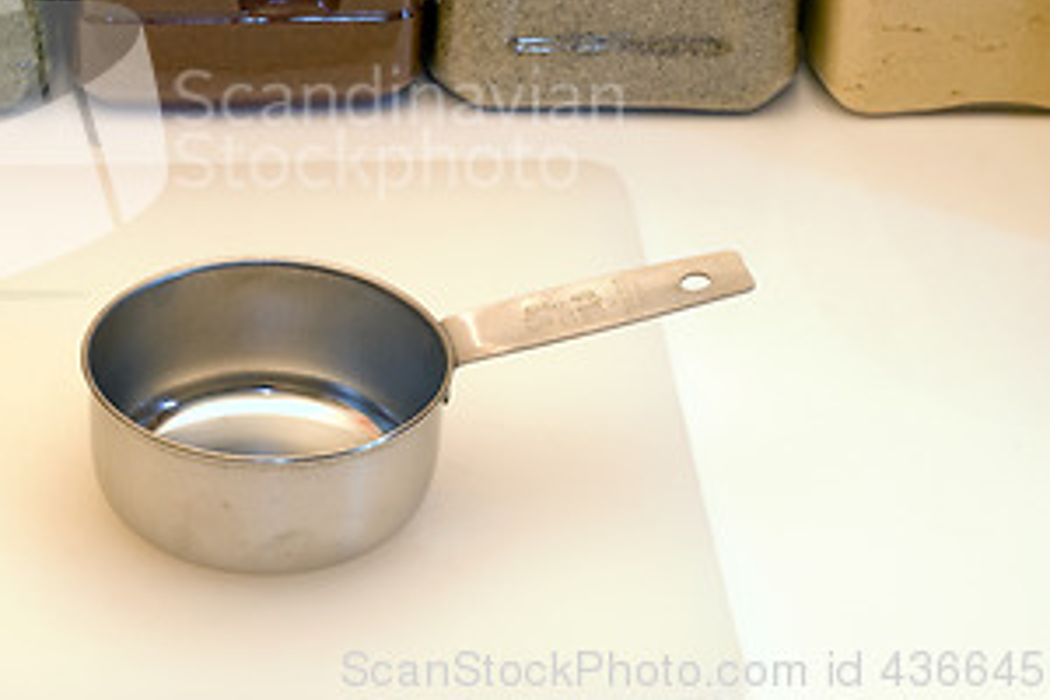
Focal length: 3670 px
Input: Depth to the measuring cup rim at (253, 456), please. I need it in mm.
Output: 665 millimetres
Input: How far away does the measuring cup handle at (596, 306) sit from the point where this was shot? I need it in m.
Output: 0.689 metres
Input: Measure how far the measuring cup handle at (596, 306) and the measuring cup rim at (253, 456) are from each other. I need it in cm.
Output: 7.4 centimetres
